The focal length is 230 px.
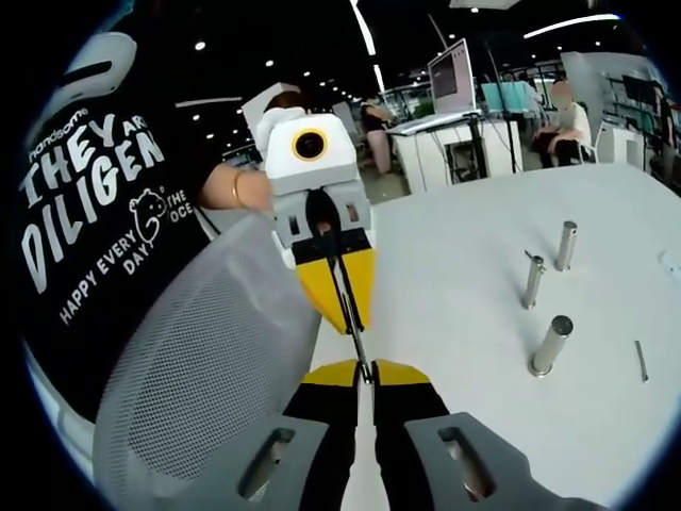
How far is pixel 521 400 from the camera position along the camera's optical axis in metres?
0.121

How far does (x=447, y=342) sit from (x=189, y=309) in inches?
10.60

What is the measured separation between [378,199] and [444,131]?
140.9cm

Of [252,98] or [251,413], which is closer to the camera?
[251,413]

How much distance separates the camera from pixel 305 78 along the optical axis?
351.5 cm

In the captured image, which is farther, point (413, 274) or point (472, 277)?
point (413, 274)

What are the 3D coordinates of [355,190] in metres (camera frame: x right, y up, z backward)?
(0.001, 0.060, -0.186)

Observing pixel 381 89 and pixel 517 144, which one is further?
pixel 381 89

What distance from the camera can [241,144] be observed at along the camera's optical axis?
373.6cm

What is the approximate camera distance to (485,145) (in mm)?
1591

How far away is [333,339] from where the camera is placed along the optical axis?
0.258m

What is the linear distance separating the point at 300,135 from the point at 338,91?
543.4 centimetres

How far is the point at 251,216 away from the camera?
31.4 centimetres

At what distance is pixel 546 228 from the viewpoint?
0.269m

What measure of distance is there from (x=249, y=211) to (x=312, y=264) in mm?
242

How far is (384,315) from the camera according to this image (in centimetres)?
26.4

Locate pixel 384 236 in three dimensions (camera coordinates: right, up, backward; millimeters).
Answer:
(56, 44, -417)
